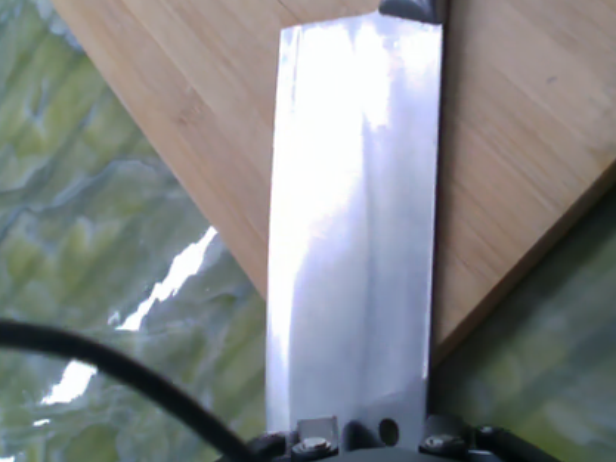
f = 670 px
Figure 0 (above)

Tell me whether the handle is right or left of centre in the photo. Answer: right
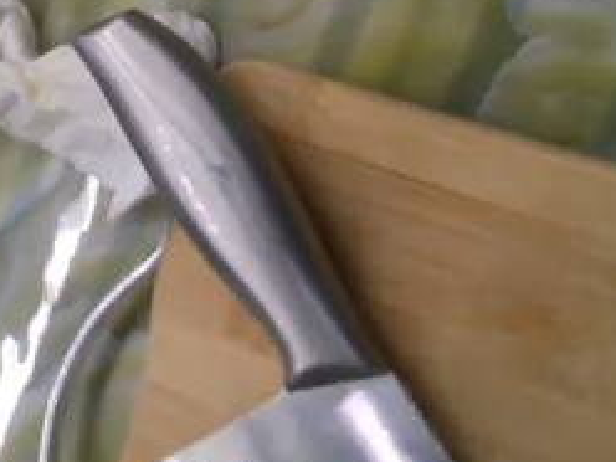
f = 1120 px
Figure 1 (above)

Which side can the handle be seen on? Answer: left
